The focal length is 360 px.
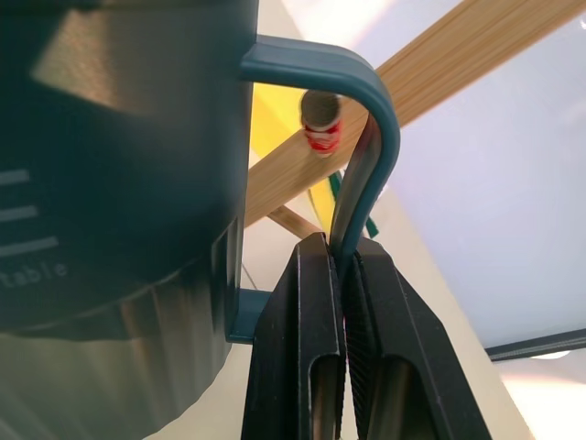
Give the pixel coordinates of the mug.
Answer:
[119,166]

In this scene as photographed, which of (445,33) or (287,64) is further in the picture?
(445,33)

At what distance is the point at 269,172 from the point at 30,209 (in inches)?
4.50

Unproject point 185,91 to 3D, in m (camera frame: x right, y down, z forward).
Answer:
(-0.018, -0.023, 0.064)

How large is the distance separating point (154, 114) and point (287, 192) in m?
0.110

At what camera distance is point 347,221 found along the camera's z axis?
77mm

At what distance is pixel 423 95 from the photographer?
0.423ft

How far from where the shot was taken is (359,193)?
0.073 meters

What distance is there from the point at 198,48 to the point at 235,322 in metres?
0.082

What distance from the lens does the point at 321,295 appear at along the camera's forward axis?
6.9 centimetres

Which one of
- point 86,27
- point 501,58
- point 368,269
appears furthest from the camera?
point 501,58

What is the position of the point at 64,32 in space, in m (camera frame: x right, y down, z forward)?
(-0.032, -0.026, 0.050)

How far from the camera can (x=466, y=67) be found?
0.400 ft

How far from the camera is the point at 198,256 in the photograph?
3.12 inches

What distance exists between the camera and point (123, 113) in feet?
0.197

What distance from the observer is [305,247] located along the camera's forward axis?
82 mm

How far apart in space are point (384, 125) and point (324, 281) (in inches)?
1.26

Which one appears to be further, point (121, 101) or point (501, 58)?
point (501, 58)
